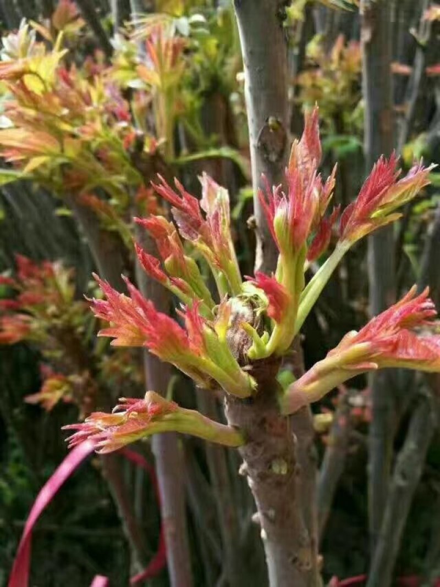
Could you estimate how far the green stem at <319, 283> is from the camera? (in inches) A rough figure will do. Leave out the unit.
19
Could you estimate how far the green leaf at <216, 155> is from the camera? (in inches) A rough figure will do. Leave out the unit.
27
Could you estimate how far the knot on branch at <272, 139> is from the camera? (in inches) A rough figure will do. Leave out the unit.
22
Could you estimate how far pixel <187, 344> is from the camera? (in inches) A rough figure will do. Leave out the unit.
17
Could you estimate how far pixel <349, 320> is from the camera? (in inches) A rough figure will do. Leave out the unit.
38
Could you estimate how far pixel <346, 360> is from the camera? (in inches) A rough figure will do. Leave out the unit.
18
